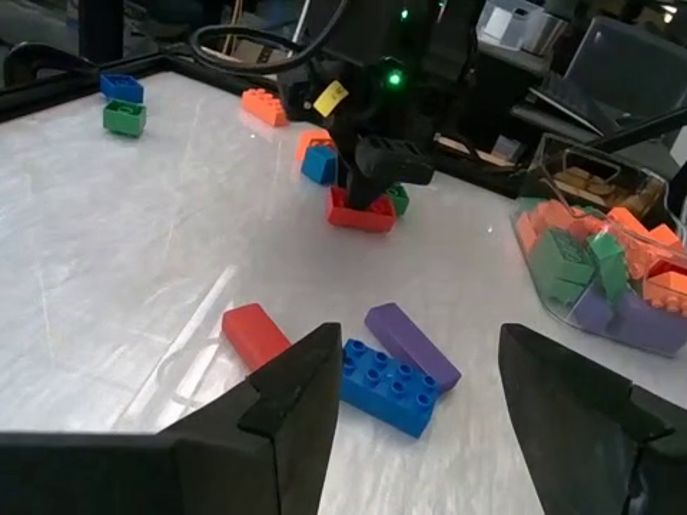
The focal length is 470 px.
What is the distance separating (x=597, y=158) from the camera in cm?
57.5

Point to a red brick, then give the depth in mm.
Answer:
(362, 218), 446 mm

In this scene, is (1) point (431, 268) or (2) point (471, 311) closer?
(2) point (471, 311)

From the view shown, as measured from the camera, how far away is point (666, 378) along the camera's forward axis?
39.2 cm

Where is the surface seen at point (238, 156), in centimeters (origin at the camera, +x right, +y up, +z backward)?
(-11.1, 10.7, -50.0)

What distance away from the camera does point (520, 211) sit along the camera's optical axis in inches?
22.43

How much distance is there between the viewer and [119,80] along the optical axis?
513 millimetres

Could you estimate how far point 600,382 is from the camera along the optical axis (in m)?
0.070

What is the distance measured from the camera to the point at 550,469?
0.077m

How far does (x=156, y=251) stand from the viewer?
34.3 cm

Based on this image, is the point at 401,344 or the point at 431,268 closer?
the point at 401,344

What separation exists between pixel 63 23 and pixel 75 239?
345.9cm

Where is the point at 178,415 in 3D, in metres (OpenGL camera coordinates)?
(-0.085, -0.082, -0.243)

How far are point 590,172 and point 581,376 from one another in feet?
1.992

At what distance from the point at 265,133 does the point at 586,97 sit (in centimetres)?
85.5

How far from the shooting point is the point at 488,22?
915 mm

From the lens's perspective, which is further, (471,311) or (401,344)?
(471,311)

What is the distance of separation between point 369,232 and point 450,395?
192 millimetres
